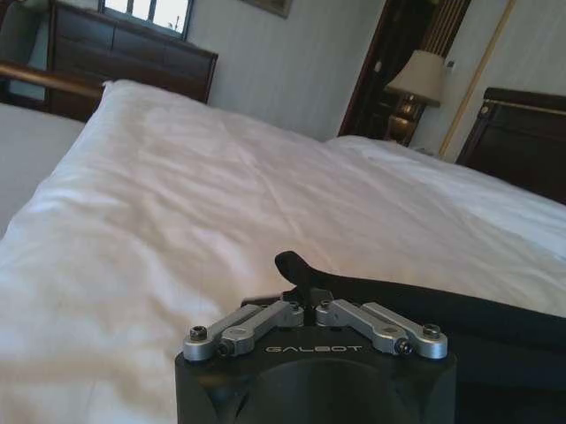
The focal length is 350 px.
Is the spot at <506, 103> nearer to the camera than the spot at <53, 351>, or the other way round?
spot at <53, 351>
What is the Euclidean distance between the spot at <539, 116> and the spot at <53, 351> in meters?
2.43
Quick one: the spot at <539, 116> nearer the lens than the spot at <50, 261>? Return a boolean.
False
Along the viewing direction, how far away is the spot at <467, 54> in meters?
2.48
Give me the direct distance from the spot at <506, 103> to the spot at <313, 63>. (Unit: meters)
1.97
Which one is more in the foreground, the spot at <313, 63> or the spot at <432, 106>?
spot at <432, 106>
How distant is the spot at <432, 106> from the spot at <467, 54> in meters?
0.41
